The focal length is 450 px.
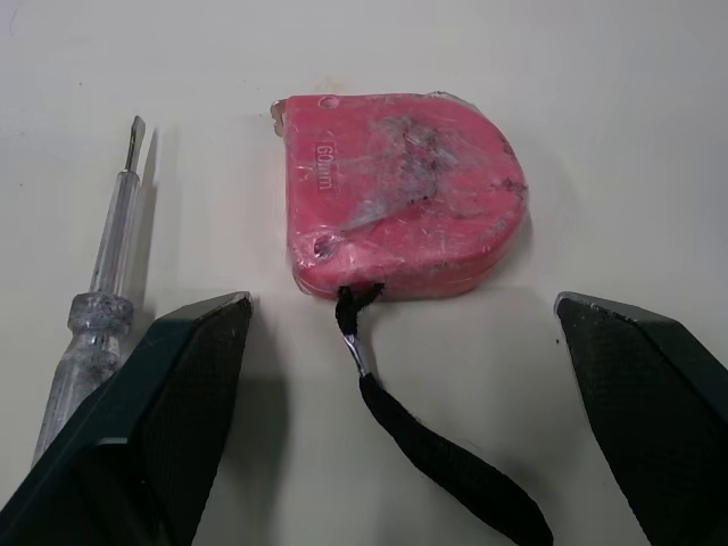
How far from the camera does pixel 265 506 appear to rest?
0.083 metres

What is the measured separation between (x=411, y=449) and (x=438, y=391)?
13 millimetres

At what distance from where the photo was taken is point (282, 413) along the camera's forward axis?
9.1cm

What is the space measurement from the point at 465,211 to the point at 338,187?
29 mm

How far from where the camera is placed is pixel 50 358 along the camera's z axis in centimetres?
9.2

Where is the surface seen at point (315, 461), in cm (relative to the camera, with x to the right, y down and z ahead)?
(-0.9, 3.6, 8.7)

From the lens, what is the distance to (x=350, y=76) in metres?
0.145

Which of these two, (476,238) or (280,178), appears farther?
(280,178)

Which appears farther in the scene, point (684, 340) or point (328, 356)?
point (328, 356)

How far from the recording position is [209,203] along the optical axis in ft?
0.382

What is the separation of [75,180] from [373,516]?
0.364 feet

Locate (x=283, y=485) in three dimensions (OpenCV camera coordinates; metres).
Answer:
(-0.015, 0.040, 0.085)

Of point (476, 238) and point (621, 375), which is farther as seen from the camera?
point (476, 238)

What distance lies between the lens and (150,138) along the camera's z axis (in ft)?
0.419

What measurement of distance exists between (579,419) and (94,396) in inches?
3.46

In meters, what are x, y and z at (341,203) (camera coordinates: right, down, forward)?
(-0.005, -0.016, 0.098)

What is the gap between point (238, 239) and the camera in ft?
0.365

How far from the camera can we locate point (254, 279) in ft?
0.347

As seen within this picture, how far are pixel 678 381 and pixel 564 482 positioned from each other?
0.033m

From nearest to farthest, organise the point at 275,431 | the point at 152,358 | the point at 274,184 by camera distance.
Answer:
the point at 152,358 → the point at 275,431 → the point at 274,184

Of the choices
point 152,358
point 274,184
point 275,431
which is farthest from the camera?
point 274,184

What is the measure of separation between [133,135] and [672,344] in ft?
0.446

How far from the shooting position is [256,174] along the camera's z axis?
122mm
